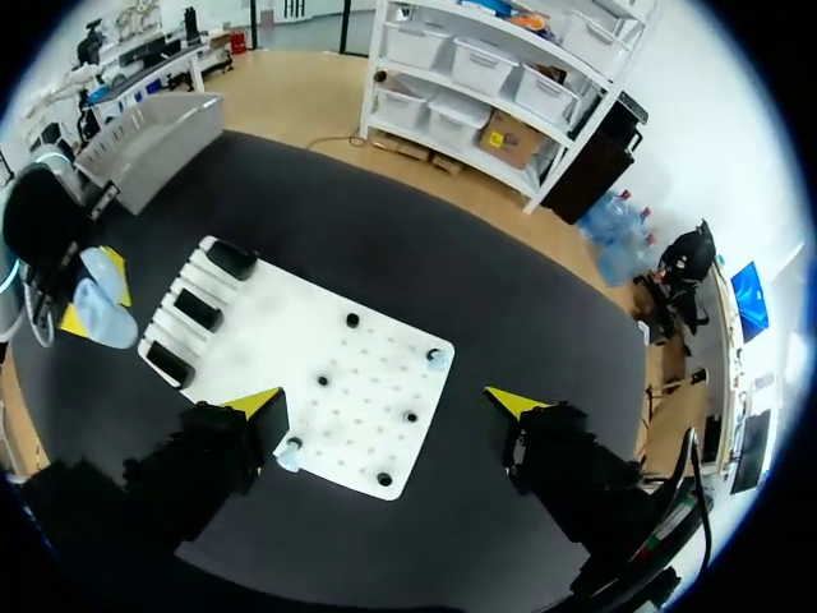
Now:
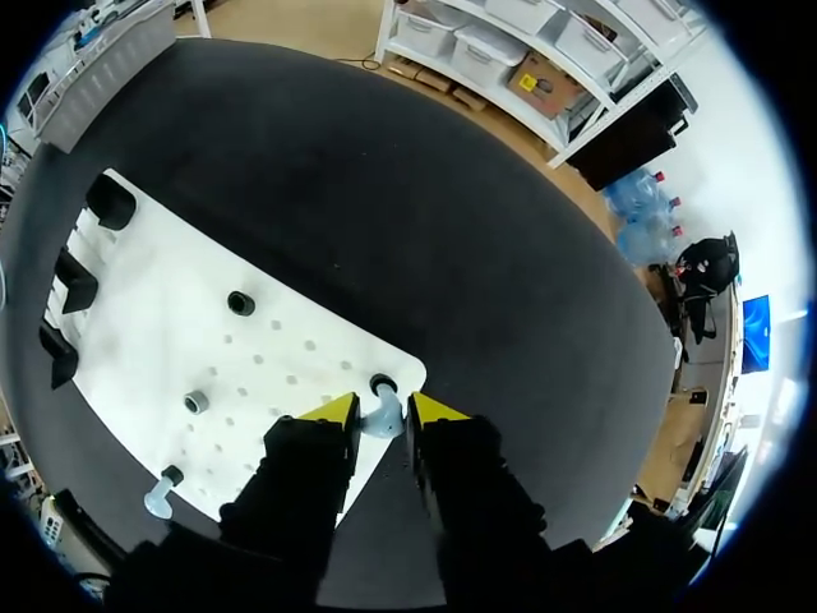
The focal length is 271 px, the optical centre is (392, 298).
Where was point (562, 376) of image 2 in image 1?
[537, 350]
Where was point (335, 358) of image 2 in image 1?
[407, 345]
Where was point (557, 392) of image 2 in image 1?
[536, 361]
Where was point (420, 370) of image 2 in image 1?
[451, 350]
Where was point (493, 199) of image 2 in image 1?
[475, 255]
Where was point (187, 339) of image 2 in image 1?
[313, 345]
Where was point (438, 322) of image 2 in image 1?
[456, 324]
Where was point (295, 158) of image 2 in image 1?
[363, 242]
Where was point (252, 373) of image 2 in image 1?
[360, 360]
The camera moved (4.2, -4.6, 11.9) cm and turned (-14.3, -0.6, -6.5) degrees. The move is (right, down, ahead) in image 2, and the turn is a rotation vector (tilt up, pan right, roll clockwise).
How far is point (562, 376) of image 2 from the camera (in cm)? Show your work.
Same point in image 1: (537, 350)
Lens distortion: too large to triangulate
Depth ≈ 15.7 cm
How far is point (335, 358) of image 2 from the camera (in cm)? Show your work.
Same point in image 1: (407, 345)
Lens distortion: small
Corrected for the turn = (407, 345) rotated by (14.3, 0.6, 6.5) degrees = (408, 279)
Parallax in y = 279 − 358 = -79 px
Pixels from centre = 279 − 298 = -19 px
Depth = (focal length × move down − pixels from centre × move ahead) ÷ parallax = (271 × (-4.6) − (-19) × 11.9) ÷ (-79) = (-1246.6 − (-226.1)) ÷ (-79) = -1020.5 ÷ (-79) = 12.9 cm
